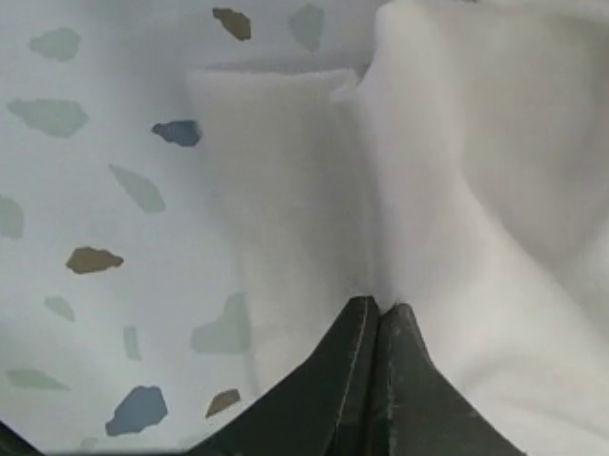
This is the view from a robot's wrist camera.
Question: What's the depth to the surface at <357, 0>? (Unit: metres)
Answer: Roughly 0.147m.

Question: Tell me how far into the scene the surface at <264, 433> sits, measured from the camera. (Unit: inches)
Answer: Its depth is about 3.3in.

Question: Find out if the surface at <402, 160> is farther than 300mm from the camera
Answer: No

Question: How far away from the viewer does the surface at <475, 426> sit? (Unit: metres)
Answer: About 0.082m.

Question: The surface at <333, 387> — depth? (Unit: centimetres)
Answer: 9.6cm, roughly.

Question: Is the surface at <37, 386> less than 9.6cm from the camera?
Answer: No

